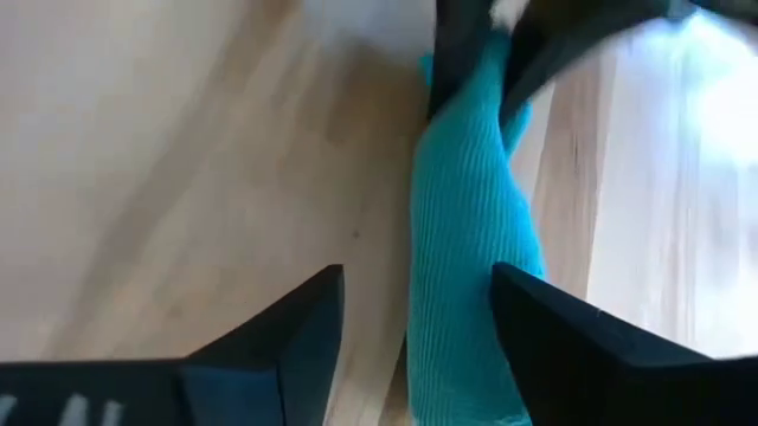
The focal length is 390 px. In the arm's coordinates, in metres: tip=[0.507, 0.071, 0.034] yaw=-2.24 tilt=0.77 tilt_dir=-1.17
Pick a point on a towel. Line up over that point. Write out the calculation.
Towel: pixel (462, 272)
Where the gripper would land: (369, 291)
Gap right in the picture ≈ 0.014 m
Gap up in the picture ≈ 0.003 m
Picture right, in the arm's axes = (cos(yaw), sin(yaw)) = (cos(-2.24), sin(-2.24)) = (-0.620, -0.784)
Picture up, in the arm's axes = (-sin(yaw), cos(yaw)) = (0.784, -0.620)
Move = gap right · picture right + gap up · picture up = 0.014 · (-0.620, -0.784) + 0.003 · (0.784, -0.620) = (-0.006, -0.013) m
Target = tip + move = (0.507, 0.071) + (-0.006, -0.013) = (0.501, 0.058) m
Length of the move = √((-0.006)² + (-0.013)²) = 0.014 m
Lined up before the move (within 0.02 m)? 0.014 < 0.02, so yes
